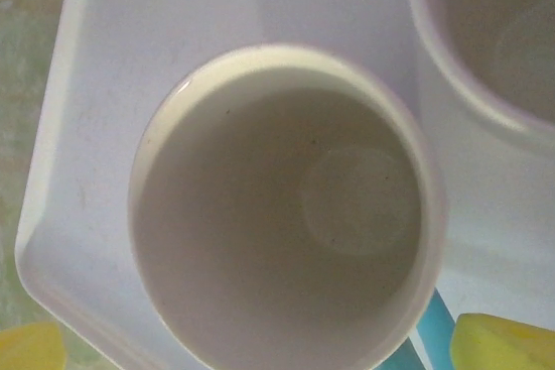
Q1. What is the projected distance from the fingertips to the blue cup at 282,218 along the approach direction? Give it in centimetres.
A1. 7.7 cm

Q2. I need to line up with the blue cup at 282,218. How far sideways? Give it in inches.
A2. 0.5 in right

